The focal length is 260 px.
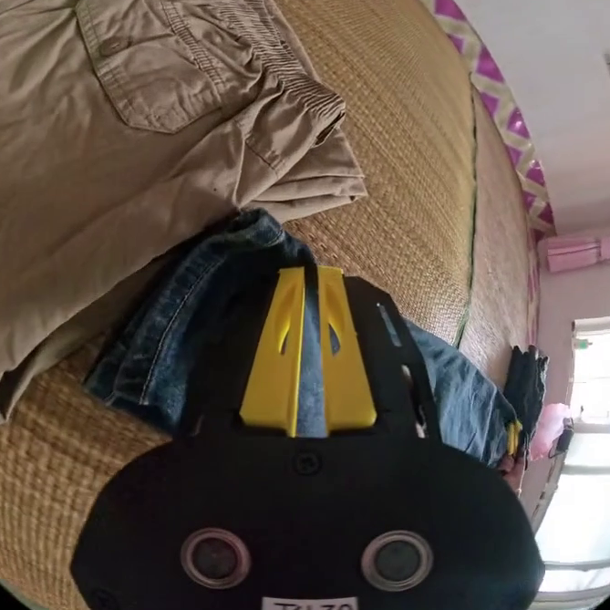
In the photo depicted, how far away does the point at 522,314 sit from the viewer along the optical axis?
3.383 ft

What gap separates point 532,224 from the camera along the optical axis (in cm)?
161.0

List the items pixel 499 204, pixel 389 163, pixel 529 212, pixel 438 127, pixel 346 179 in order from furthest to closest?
pixel 529 212, pixel 499 204, pixel 438 127, pixel 389 163, pixel 346 179

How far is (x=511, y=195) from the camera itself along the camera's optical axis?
104.9 cm

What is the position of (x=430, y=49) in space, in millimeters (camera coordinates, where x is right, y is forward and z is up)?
(445, 536, 878)

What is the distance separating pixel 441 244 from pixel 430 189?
0.346 feet

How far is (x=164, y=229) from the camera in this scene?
0.133 meters

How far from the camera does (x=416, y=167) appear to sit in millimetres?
379

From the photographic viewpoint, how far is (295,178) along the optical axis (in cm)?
20.5

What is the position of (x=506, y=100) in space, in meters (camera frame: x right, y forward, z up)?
(1.225, 0.911, 1.176)

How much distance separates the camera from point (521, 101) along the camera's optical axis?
2.827 ft

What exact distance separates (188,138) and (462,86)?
1.245m

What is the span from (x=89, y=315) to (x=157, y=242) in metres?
0.067

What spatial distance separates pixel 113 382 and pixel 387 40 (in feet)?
2.549

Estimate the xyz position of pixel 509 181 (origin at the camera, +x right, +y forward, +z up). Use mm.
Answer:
(1152, 1045, 648)

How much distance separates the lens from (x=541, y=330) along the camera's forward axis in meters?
1.487

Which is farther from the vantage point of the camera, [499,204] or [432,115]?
[499,204]

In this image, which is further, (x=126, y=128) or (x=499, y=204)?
(x=499, y=204)

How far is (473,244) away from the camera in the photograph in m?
0.536

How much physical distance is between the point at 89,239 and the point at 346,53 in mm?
461

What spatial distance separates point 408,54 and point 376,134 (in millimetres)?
445

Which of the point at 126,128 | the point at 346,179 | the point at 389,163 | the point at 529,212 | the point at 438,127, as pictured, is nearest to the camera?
the point at 126,128

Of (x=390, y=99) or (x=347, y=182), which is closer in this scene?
(x=347, y=182)
